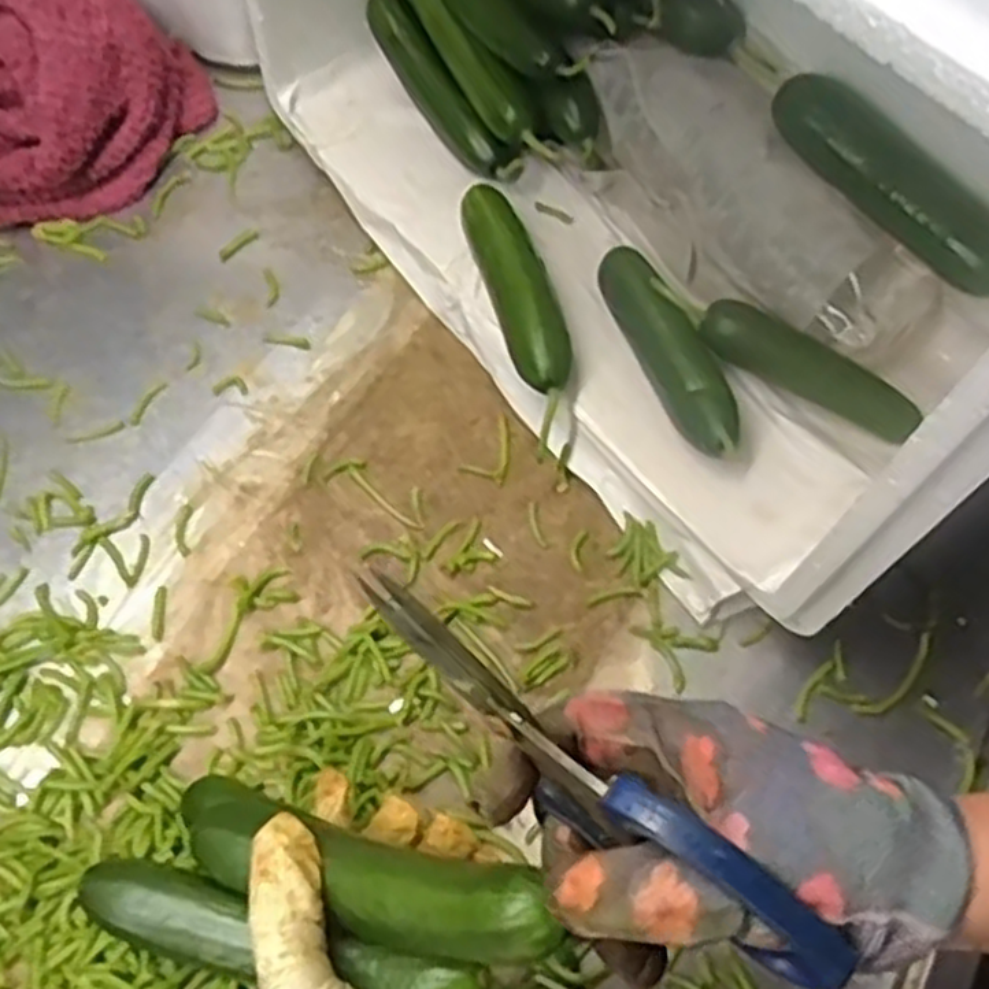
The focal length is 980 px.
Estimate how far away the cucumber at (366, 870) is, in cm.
31.2
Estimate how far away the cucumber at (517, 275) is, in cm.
50.1
